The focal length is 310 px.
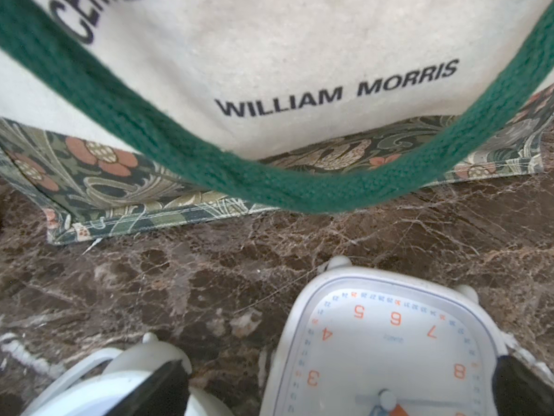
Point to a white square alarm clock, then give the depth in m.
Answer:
(382,369), 0.121 m

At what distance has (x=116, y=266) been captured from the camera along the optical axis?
21.0cm

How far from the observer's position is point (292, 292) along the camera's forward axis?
7.25 inches

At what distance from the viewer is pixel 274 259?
0.198 meters

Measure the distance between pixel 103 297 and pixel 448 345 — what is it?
7.20 inches

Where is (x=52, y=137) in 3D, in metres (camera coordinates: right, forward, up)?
(-0.097, 0.161, 0.030)

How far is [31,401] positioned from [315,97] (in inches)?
7.28

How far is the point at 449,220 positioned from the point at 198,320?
16.4cm

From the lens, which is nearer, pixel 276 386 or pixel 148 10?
pixel 148 10

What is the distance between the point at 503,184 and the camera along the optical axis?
20.4 cm

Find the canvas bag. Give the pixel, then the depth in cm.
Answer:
(280,39), 10.0 cm

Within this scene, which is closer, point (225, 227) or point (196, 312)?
point (196, 312)

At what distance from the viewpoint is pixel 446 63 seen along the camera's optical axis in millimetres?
110

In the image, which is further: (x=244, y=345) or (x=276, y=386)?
(x=244, y=345)

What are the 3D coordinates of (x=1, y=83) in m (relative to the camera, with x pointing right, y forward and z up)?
(-0.099, 0.137, 0.043)

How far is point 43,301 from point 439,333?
0.209 m

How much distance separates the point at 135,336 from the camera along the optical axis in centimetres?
18.4

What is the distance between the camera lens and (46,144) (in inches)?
6.48

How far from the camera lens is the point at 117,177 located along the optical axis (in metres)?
0.185
